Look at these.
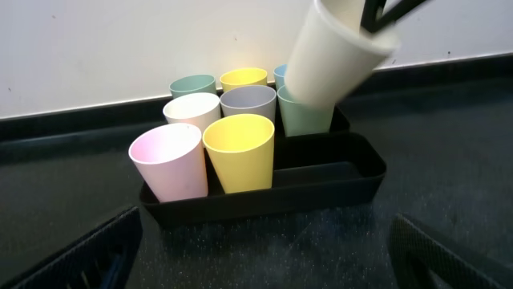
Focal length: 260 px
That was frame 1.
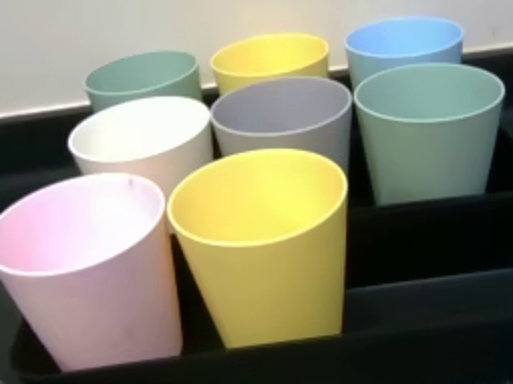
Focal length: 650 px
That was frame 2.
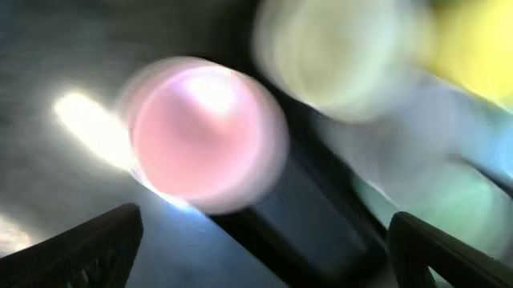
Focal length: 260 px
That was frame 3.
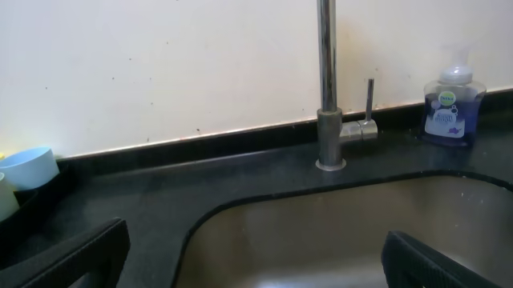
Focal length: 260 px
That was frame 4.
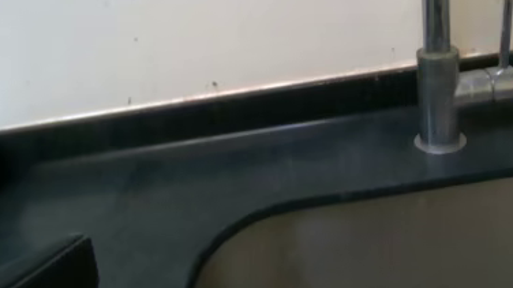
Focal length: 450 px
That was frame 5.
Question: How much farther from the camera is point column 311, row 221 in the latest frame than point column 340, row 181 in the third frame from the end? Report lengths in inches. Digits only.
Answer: 5.9

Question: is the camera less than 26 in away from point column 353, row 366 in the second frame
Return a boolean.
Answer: true

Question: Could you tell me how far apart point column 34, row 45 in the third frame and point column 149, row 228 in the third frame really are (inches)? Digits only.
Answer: 6.5

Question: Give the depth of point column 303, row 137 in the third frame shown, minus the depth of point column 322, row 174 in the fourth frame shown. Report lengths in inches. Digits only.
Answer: -7.2

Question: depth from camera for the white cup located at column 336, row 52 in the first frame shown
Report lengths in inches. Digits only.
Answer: 7.4

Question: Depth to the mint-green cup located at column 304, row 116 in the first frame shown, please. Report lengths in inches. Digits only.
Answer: 12.7

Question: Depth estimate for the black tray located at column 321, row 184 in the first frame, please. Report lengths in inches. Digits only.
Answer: 10.1

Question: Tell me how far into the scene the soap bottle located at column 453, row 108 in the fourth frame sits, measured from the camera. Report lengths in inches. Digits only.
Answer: 17.2

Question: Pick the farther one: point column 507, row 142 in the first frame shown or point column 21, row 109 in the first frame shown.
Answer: point column 21, row 109 in the first frame shown

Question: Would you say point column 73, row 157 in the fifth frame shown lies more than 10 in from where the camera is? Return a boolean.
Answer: true

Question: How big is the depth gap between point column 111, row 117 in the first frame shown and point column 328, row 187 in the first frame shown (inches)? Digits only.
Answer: 9.3

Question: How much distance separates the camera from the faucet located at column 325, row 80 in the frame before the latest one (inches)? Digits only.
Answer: 14.9

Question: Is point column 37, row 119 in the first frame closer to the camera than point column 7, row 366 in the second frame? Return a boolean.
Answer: false

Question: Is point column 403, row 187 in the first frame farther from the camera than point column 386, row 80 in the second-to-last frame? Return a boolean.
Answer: false

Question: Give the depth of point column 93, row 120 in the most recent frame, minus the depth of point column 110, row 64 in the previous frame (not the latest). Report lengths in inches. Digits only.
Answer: 3.1

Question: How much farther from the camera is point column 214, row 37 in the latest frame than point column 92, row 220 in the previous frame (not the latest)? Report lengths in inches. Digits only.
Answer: 3.4

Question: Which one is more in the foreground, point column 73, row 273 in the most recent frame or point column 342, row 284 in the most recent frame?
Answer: point column 73, row 273 in the most recent frame

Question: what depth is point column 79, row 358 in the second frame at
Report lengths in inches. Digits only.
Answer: 10.5

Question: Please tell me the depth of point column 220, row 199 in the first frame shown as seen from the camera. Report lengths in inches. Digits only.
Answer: 10.2

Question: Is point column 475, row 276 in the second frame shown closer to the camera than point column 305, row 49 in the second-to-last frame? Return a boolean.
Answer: true

